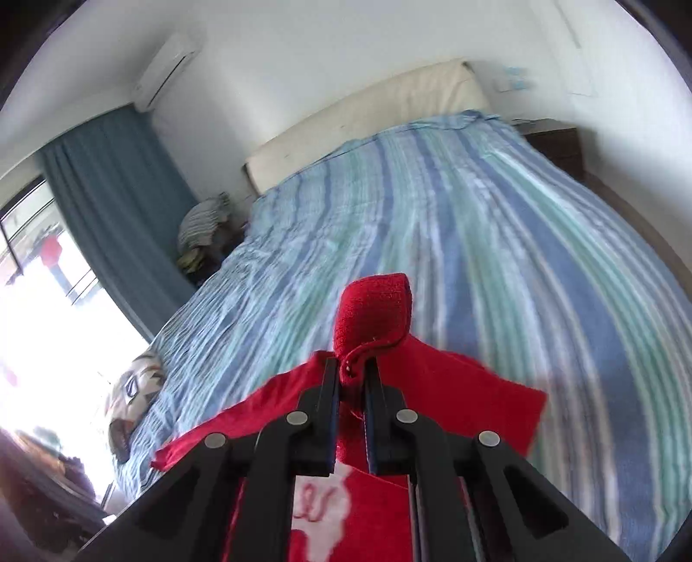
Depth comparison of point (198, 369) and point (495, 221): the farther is point (198, 369).
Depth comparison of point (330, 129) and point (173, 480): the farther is point (330, 129).
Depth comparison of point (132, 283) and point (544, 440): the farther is point (132, 283).
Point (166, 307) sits 169.9 cm from the camera.
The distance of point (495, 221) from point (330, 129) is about 120.5 cm.
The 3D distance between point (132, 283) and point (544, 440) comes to 226.4 cm.
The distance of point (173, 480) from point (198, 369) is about 75.2 cm.
